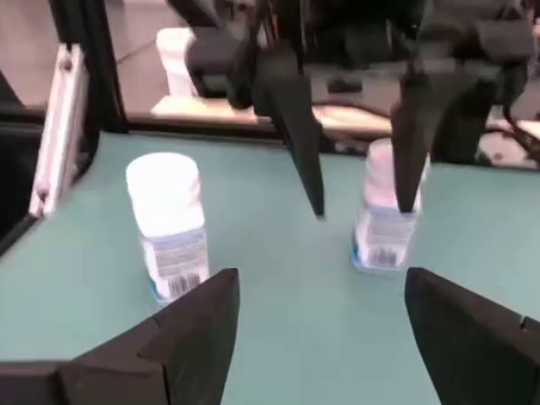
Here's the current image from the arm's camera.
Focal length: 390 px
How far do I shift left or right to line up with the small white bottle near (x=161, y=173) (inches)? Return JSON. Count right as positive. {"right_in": -3}
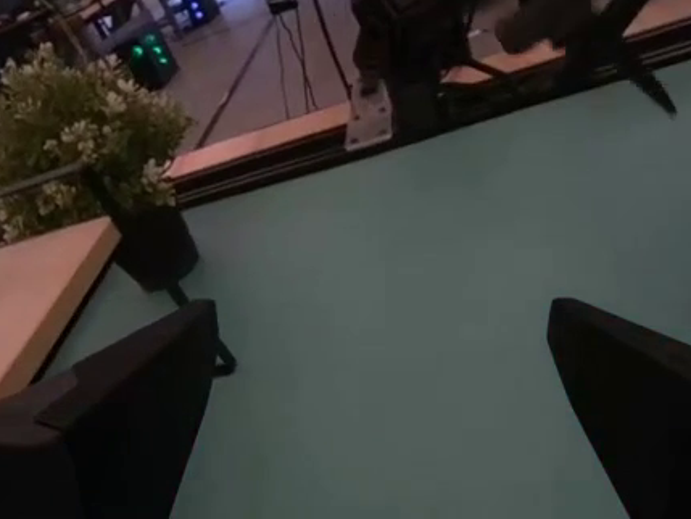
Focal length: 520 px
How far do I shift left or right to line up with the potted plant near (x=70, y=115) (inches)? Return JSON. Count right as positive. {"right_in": -8}
